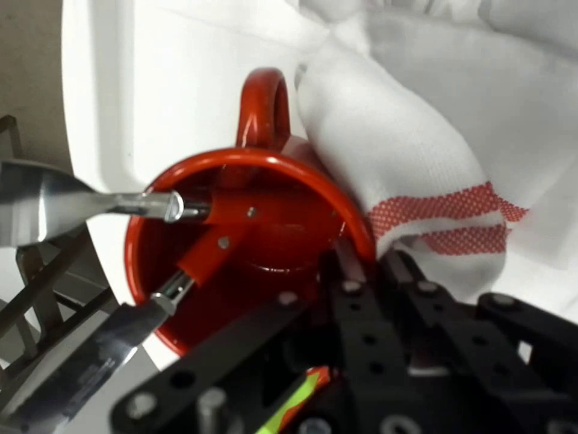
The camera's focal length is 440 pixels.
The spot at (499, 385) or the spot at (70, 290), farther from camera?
Of the spot at (499, 385) and the spot at (70, 290), the more remote from the camera is the spot at (70, 290).

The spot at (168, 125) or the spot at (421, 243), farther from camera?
Of the spot at (168, 125) and the spot at (421, 243), the more remote from the camera is the spot at (168, 125).

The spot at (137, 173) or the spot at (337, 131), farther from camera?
Of the spot at (137, 173) and the spot at (337, 131), the more remote from the camera is the spot at (137, 173).

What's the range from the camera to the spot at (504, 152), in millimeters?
The spot at (504, 152) is at a depth of 210 mm.

